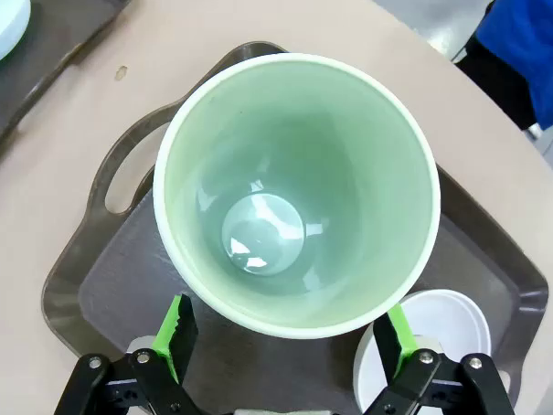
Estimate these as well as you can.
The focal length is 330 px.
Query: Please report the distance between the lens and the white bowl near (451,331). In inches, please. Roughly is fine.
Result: Looks like 9 in.
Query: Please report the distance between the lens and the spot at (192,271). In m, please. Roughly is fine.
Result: Its depth is about 0.09 m.
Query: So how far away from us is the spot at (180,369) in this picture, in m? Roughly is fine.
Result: Estimated at 0.11 m.
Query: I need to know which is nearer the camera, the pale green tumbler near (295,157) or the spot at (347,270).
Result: The spot at (347,270), it seems.
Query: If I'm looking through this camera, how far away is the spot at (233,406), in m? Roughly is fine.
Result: 0.23 m or so.
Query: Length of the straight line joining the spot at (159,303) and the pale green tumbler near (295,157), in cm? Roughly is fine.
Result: About 15 cm.
